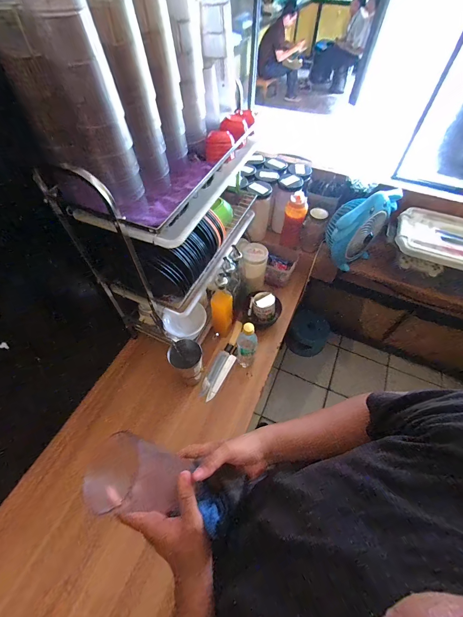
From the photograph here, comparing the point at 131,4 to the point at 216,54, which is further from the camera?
the point at 216,54

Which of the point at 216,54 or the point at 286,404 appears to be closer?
the point at 216,54

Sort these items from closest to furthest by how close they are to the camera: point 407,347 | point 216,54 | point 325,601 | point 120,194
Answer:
1. point 325,601
2. point 120,194
3. point 216,54
4. point 407,347

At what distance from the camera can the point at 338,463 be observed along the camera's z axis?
288 mm

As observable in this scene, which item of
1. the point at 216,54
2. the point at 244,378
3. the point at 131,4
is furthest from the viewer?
the point at 244,378

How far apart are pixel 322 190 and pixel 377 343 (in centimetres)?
104.5

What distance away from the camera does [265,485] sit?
376 millimetres

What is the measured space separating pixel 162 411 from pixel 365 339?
134.8 cm

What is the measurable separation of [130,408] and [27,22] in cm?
82.6

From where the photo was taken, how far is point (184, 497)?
338mm

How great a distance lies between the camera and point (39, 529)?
66.6 centimetres

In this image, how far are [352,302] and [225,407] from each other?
42.59 inches

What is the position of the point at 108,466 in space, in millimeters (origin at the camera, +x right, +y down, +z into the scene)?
(-364, 466, 785)

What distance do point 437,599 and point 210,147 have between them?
77.4cm

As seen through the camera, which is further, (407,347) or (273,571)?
(407,347)

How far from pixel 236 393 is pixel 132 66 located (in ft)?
2.560

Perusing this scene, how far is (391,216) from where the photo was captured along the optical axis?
0.898 meters

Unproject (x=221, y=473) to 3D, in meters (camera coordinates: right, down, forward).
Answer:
(-0.015, 0.250, 0.404)

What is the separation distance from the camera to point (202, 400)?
0.812 meters

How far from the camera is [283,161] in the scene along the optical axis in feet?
3.349

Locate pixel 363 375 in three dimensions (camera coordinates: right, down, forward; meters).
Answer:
(0.830, 0.418, 1.671)

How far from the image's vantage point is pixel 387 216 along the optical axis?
876 mm

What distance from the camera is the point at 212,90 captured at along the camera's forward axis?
600 millimetres
